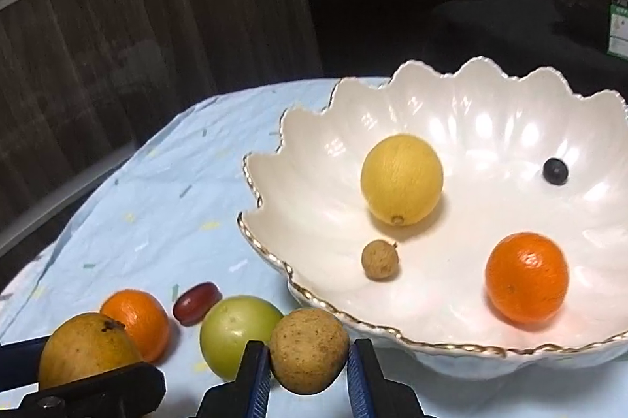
1. Which object has less sideways clearance from the picture's right border, the blueberry or the lemon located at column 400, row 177?
The blueberry.
2. If the arm swaps the places of the blueberry and the lemon, which way does the lemon travel in the image, right or left?
Right.
3. If a loop walks image rows from top to bottom, which of the small brown fruit located at column 379, row 257 or the blueberry does it hit last?
The small brown fruit.
